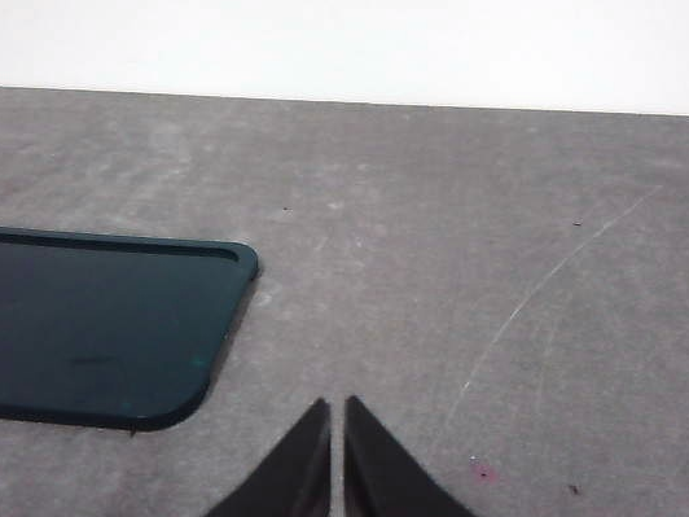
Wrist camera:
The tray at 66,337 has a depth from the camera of 31.7 centimeters.
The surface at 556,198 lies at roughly 49.0 centimeters from the camera.
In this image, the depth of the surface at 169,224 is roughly 43.8 centimeters.
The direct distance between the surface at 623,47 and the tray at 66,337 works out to 63.1 centimeters.
